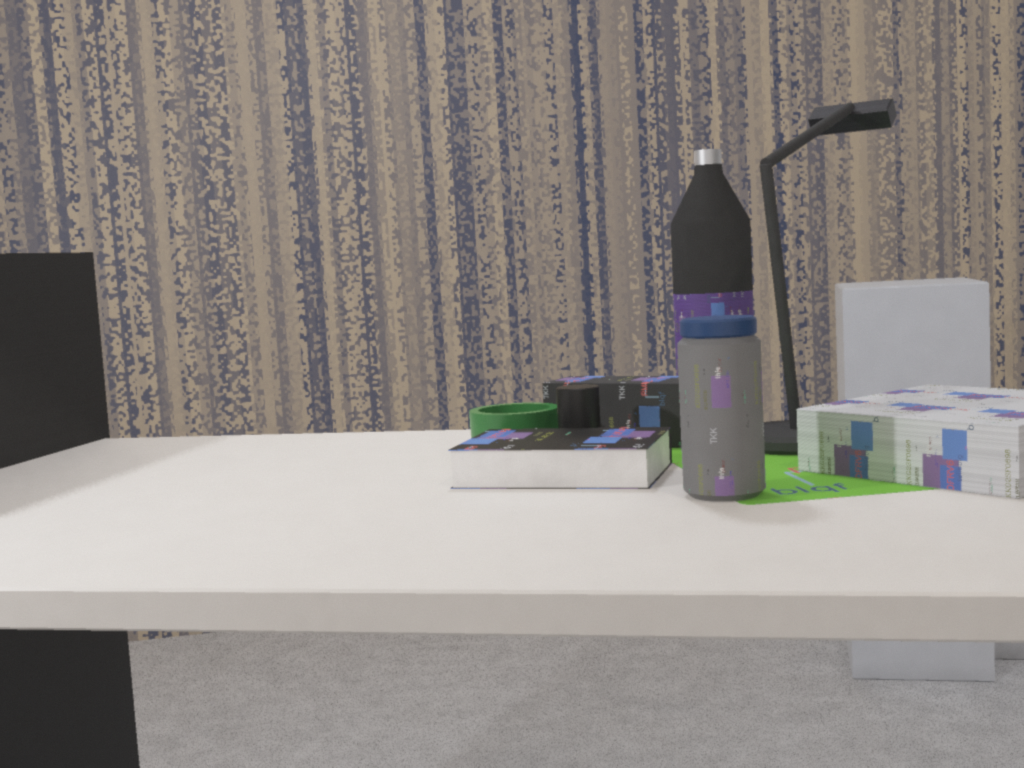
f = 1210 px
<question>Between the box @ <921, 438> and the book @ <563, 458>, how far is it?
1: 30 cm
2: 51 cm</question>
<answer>1: 30 cm</answer>
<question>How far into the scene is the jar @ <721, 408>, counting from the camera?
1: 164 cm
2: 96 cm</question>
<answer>2: 96 cm</answer>
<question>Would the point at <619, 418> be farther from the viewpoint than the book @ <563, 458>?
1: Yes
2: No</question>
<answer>1: Yes</answer>
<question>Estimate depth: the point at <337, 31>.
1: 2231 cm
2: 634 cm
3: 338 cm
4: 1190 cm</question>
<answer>3: 338 cm</answer>
